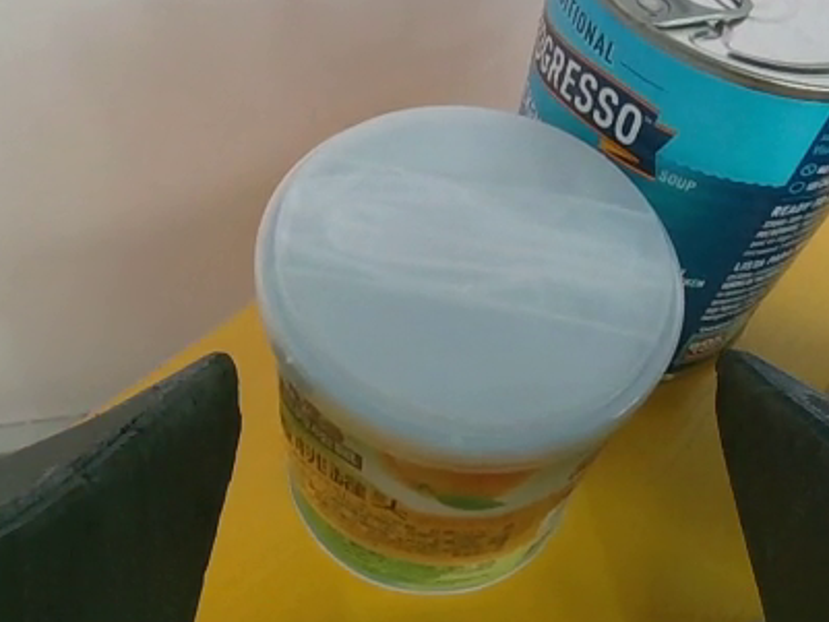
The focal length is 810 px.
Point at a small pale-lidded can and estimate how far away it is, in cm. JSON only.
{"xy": [470, 294], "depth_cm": 13.3}
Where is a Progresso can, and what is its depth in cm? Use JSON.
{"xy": [745, 19], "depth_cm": 15.9}
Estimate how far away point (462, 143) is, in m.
0.15
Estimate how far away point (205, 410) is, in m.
0.13
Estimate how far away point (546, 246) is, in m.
0.14
